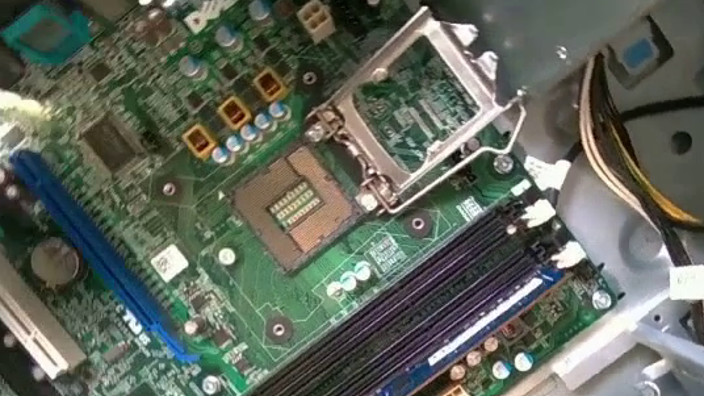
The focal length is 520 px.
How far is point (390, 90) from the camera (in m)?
0.215
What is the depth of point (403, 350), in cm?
22.0
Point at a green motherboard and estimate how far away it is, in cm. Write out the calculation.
Position in the image: (168, 126)
Endpoints: (56, 66), (333, 329)
Span in the image = √((333 − 56)² + (329 − 66)²) = 382 px
Real span ≈ 16.0 cm
Depth = focal length × real span ÷ span in the image = 520 × 16.0 ÷ 382 = 21.8 cm
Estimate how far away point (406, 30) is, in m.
0.191
